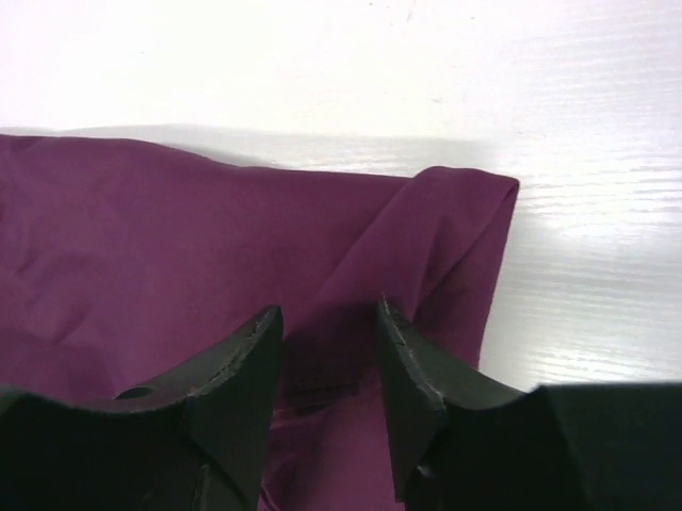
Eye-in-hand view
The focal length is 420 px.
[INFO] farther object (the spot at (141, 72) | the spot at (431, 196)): The spot at (141, 72)
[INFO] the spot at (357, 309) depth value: 17 cm
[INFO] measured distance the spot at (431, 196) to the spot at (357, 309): 5 cm
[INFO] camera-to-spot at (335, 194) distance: 20 cm
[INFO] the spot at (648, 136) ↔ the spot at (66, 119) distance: 33 cm
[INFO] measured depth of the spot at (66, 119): 28 cm
